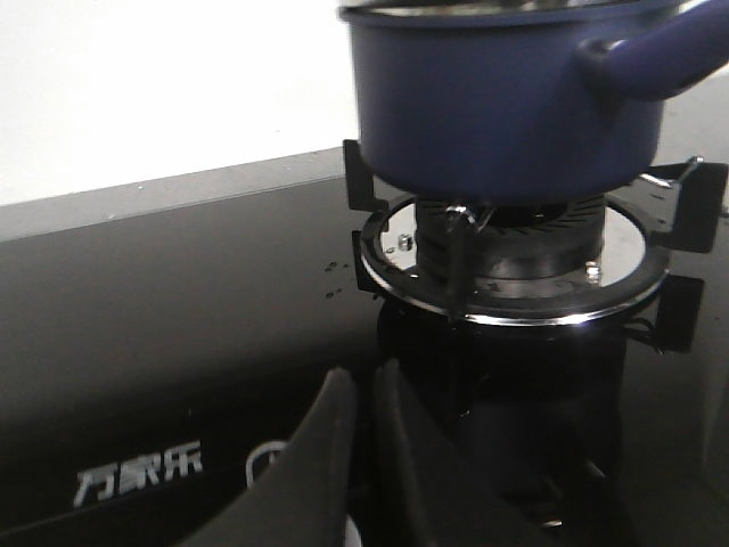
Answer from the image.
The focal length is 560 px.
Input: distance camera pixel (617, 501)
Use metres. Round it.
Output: That's 0.19 m.
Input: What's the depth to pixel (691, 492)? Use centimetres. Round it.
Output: Close to 19 cm.
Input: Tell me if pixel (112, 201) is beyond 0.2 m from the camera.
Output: Yep
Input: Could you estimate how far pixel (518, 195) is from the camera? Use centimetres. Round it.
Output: Roughly 25 cm from the viewpoint.
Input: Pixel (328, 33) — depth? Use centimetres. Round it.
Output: About 52 cm from the camera.
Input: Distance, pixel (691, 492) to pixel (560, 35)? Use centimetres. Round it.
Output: roughly 17 cm
